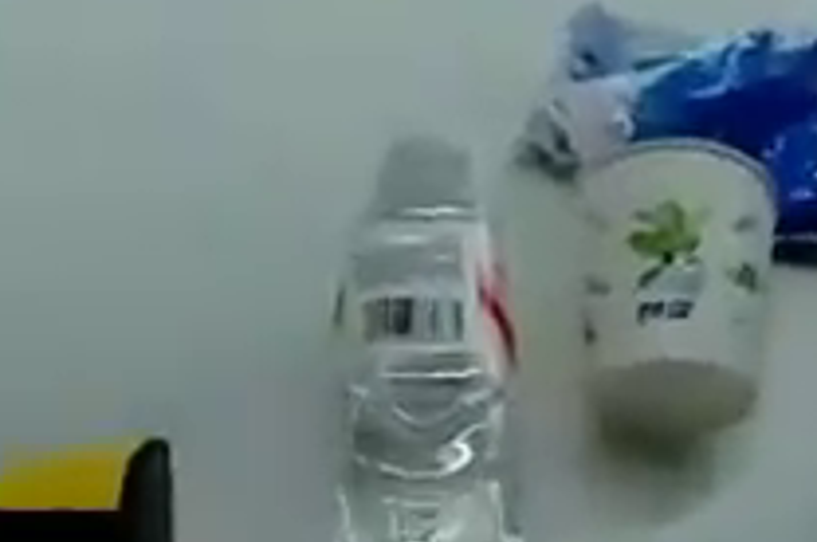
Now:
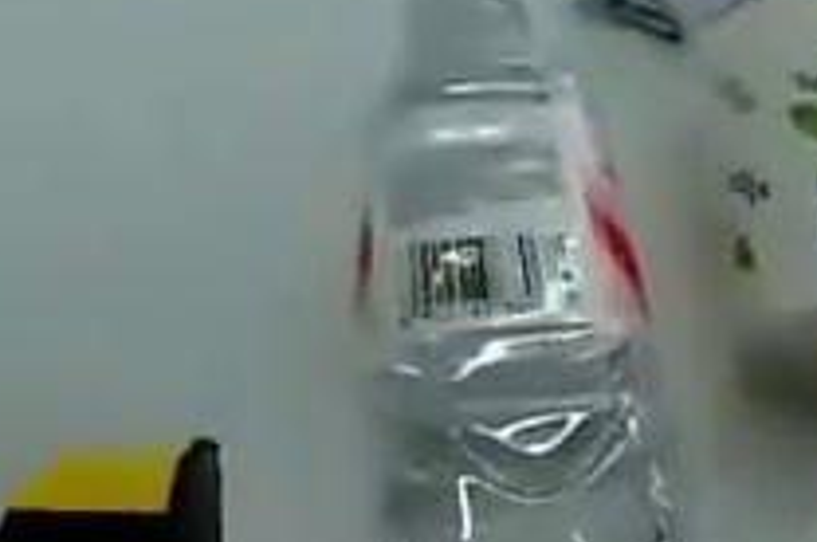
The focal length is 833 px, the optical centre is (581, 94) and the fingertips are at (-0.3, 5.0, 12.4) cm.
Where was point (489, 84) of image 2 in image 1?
[431, 209]
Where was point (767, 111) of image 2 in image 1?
[615, 235]
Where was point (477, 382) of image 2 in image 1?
[396, 383]
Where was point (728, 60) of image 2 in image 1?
[598, 200]
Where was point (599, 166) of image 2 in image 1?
[491, 264]
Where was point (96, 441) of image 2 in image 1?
[77, 442]
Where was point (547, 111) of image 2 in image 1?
[464, 226]
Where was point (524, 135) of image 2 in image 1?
[444, 239]
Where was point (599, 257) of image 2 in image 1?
[484, 321]
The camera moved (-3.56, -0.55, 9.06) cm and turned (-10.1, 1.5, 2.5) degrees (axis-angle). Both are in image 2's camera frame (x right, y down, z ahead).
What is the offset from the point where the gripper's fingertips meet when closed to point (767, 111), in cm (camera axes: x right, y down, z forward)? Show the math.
Same point in image 1: (615, 235)
Lens distortion: small
With the camera's turn undone = (615, 235) rotated by (10.1, -1.5, -2.5) degrees = (596, 86)
Parallax in x = 596 − 767 = -171 px
Pixels from centre = 596 − 581 = 15 px
Depth = (focal length × move right − pixels from centre × move ahead) / parallax = (833 × (-3.56) − 15 × 9.06) / (-171) = (-2965.48 − 135.9) / (-171) = -3101.38 / (-171) = 18.1 cm
Right of the camera = (x − centre x) × depth / focal length = (767 − 581) × 18.1 / 833 = 4.0 cm
Down from the camera = (y − centre y) × depth / focal length = (111 − 94) × 18.1 / 833 = 0.4 cm
From the fingertips = (right, down, depth) − fingertips = (4.0, 0.4, 18.1) − (-0.3, 5.0, 12.4) = (4.3, -4.6, 5.7) cm
Between the fingers? no
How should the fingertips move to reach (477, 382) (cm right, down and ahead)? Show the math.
Same point in image 1: (396, 383)
Lens distortion: too large to triangulate
Estimated depth ≈ 13.0 cm
Right of the camera ≈ -1.7 cm
Down from the camera ≈ 4.7 cm
From the fingertips = (right, down, depth) − fingertips = (-1.7, 4.7, 13.0) − (-0.3, 5.0, 12.4) = (-1.4, -0.3, 0.6) cm
Between the fingers? maybe
